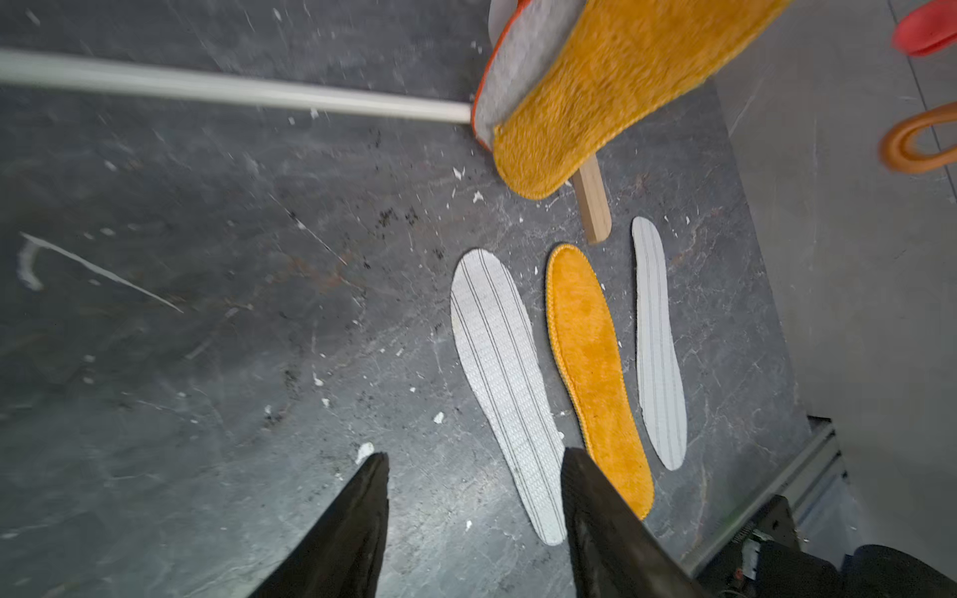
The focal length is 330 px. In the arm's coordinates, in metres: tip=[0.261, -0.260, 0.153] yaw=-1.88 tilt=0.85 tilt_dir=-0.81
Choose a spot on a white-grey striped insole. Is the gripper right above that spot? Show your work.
White-grey striped insole: pixel (490, 316)
Going straight down, the gripper lands at: (373, 421)
Offset right in the picture: about 0.085 m
Offset up in the picture: about 0.070 m
Picture right, in the arm's axes = (cos(yaw), sin(yaw)) = (cos(-1.88), sin(-1.88)) = (-0.304, -0.953)
Picture up, in the arm's axes = (-sin(yaw), cos(yaw)) = (0.953, -0.304)
Move = offset right * picture right + offset up * picture up = 0.085 * (-0.304, -0.953) + 0.070 * (0.953, -0.304) = (0.041, -0.102) m
New position = tip + move = (0.261, -0.260) + (0.041, -0.102) = (0.302, -0.362) m
Length of the move = sqrt(0.041^2 + (-0.102)^2) = 0.110 m
Lined up (within 0.02 m)? 0.110 >= 0.02, so no
